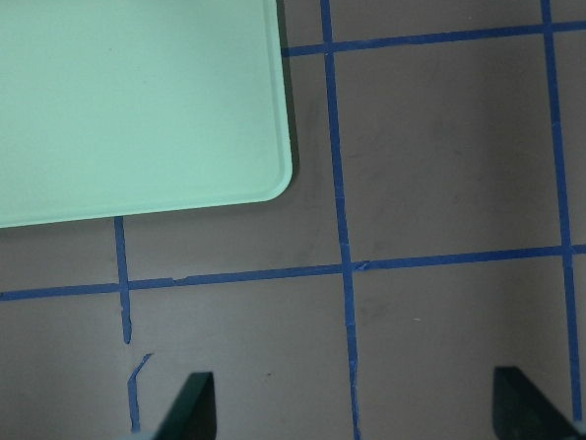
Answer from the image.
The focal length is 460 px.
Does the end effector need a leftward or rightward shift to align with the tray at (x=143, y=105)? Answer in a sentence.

The lateral correction needed for the tray at (x=143, y=105) is to the left.

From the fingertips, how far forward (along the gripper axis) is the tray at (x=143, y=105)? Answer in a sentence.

Ignoring sideways offset, the tray at (x=143, y=105) is ahead of the fingertips along the tool axis by 0.345 meters.

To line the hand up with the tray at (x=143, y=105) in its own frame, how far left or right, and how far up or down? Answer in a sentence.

In the tool frame, pointing the fingers straight at the tray at (x=143, y=105) calls for a shift of 0.202 meters left and 0.141 meters up.

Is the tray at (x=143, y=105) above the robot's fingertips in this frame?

Yes.

